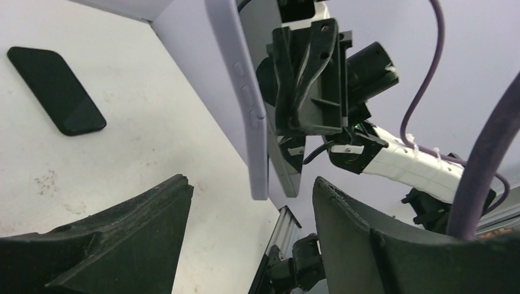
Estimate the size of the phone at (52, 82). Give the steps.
Actual span ~ 15.5 cm
Edge pixels: (28, 48), (88, 132)
Apparent span = sqrt((88 - 28)**2 + (132 - 48)**2) = 103 px
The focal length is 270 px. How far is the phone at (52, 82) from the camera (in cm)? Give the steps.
Distance = focal length * actual span / apparent span = 270 * 15.5 / 103 = 40.6 cm
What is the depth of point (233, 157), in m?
0.779
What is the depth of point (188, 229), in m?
0.483
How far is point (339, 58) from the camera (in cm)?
23.5
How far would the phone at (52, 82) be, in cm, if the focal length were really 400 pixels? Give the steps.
Distance = focal length * actual span / apparent span = 400 * 15.5 / 103 = 60.2 cm
